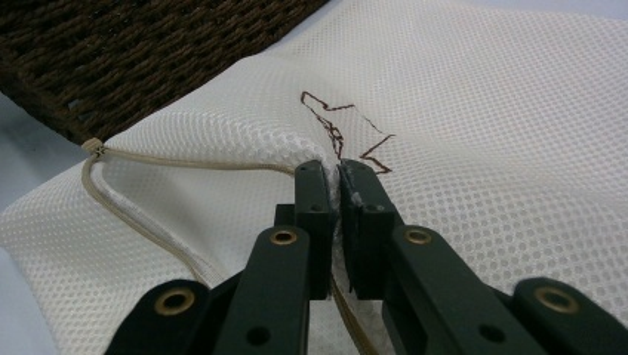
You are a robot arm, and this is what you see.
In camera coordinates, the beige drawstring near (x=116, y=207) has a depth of 15.6 centimeters.
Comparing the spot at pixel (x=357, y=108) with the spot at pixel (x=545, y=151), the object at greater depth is the spot at pixel (x=357, y=108).
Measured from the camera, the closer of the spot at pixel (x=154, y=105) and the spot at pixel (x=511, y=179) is the spot at pixel (x=511, y=179).
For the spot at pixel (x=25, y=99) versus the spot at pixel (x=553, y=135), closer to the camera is the spot at pixel (x=553, y=135).
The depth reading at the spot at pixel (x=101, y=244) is 16.0 centimeters.
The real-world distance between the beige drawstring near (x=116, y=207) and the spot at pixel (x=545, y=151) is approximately 22.9 centimeters.
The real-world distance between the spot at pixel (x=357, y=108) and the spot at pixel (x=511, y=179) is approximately 10.6 centimeters.
